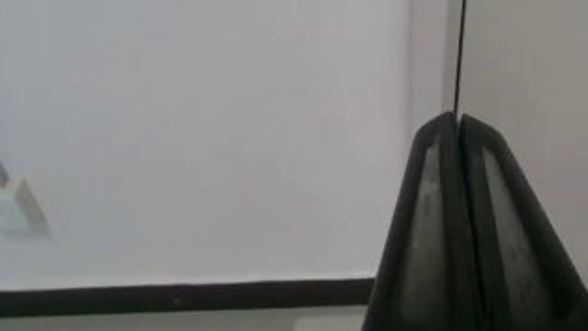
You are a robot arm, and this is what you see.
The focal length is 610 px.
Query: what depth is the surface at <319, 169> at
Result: 35 in
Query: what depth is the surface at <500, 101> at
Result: 17 in
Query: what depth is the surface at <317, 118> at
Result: 33 in
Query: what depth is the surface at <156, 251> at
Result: 41 in
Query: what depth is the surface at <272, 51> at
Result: 30 in
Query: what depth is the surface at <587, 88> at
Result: 17 in
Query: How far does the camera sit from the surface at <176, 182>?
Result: 37 in
